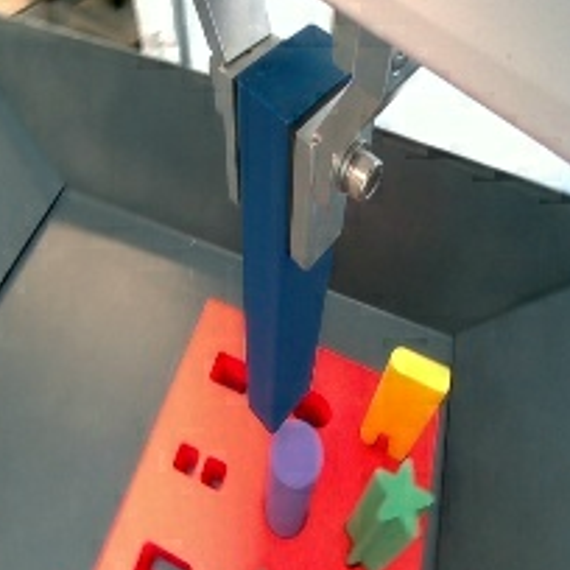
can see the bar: Yes.
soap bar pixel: Soap bar not visible.
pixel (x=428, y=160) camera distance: 40.6 cm.
